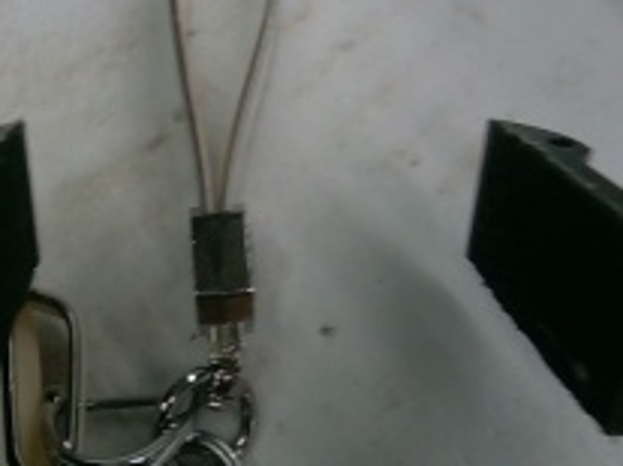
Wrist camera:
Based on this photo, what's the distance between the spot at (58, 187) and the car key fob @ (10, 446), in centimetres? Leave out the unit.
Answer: 4.8
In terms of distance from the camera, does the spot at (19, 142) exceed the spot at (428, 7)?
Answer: No.
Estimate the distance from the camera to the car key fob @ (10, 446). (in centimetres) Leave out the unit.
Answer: 7.9
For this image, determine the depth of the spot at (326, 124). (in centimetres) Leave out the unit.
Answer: 12.1
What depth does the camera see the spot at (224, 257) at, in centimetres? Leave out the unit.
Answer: 9.2
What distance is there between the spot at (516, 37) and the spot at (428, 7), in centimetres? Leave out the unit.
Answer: 1.8
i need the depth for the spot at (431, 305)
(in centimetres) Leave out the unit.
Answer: 11.0
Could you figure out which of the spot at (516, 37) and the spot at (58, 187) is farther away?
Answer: spot at (516, 37)
